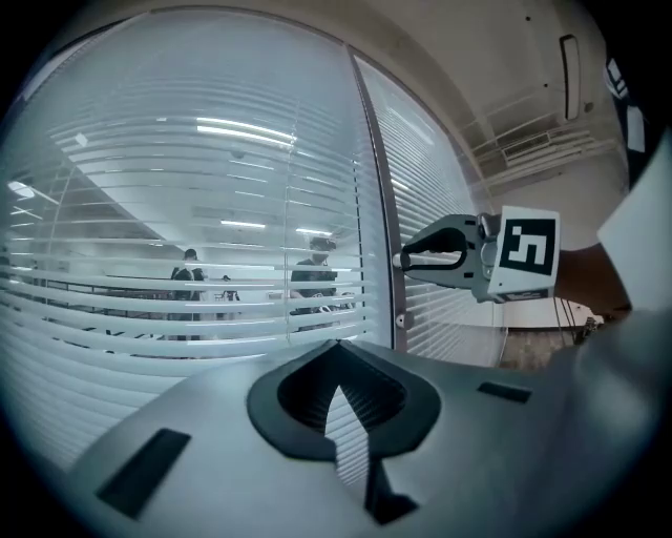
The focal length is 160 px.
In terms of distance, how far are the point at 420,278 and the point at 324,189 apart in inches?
7.29

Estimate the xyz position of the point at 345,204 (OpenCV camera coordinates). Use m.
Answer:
(0.014, -0.095, 0.229)

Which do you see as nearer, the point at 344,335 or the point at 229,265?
the point at 229,265

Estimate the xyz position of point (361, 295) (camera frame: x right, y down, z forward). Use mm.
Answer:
(35, 41, 222)

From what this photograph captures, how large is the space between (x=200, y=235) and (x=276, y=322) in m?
0.12

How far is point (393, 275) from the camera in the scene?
9.54 inches

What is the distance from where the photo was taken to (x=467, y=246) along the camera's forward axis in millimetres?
174

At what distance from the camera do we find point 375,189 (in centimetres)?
25.7

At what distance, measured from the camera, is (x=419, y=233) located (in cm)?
21.4

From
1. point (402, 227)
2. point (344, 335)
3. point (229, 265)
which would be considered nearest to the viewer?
point (229, 265)

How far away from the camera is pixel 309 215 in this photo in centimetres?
19.6

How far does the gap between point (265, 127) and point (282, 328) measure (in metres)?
0.27

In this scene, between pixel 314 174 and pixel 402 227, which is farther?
pixel 402 227

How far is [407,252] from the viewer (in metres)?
0.24

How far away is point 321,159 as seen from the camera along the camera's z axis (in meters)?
0.21

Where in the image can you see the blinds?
(156, 210)

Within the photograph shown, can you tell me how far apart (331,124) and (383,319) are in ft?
1.16

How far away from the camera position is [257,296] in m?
0.15
